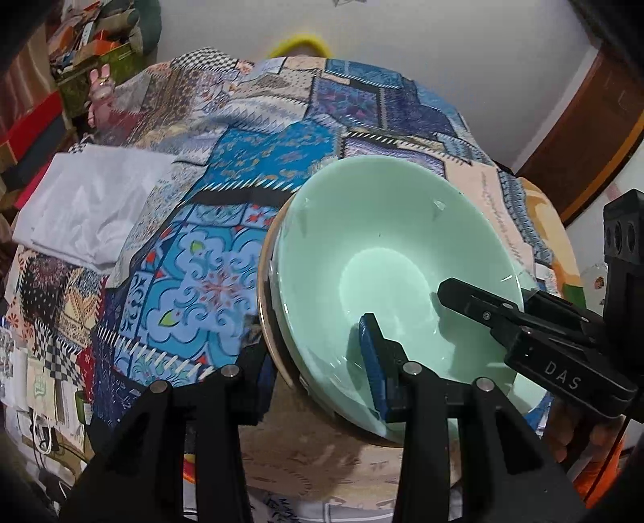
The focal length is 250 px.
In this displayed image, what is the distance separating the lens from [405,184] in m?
0.140

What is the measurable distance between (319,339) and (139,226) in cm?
33.0

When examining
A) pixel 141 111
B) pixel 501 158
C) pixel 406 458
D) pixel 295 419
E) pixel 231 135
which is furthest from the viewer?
pixel 501 158

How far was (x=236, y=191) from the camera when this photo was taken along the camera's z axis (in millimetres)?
260

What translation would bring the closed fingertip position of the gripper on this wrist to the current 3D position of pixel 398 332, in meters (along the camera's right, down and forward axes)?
(0.044, 0.008, 0.005)

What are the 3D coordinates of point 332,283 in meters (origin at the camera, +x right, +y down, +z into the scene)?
(0.005, 0.013, 0.134)

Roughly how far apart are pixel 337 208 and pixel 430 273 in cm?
8.0

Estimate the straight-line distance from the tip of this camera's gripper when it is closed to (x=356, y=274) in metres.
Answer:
0.035

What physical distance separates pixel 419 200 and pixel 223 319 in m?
0.168

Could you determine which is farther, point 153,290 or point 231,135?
point 231,135

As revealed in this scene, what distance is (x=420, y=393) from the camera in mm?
62

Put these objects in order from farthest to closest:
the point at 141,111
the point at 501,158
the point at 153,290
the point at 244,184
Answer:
the point at 501,158 > the point at 141,111 > the point at 244,184 > the point at 153,290

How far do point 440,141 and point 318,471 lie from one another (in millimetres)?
650

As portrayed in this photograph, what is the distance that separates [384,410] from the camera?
6.5cm

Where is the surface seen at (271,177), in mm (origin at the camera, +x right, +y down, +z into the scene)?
(-58, -95, 269)

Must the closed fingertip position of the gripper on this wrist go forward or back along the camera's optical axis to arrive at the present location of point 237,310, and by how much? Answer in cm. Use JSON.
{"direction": "forward", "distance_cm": 5.7}

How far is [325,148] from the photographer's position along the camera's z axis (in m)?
0.321

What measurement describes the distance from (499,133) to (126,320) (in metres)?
2.433

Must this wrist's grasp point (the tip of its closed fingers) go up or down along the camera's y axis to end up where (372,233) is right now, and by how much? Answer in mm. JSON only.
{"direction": "up", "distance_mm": 51}

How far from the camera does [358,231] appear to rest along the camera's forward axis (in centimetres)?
14.6

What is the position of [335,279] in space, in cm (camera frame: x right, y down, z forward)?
(0.7, 1.1, 13.6)

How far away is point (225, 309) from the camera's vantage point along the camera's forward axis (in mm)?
186

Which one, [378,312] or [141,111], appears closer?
[378,312]

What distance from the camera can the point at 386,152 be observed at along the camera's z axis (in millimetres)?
347

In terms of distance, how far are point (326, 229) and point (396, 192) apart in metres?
0.051

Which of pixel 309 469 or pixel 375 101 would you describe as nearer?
pixel 309 469

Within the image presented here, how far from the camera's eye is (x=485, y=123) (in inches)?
56.74
